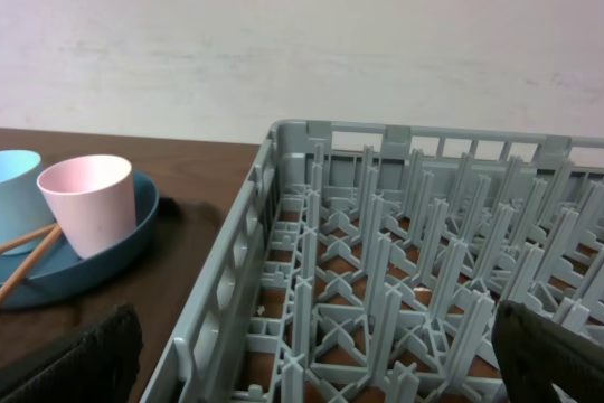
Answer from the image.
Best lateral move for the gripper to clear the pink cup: right.
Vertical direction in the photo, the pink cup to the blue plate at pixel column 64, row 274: down.
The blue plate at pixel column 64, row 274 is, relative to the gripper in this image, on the left.
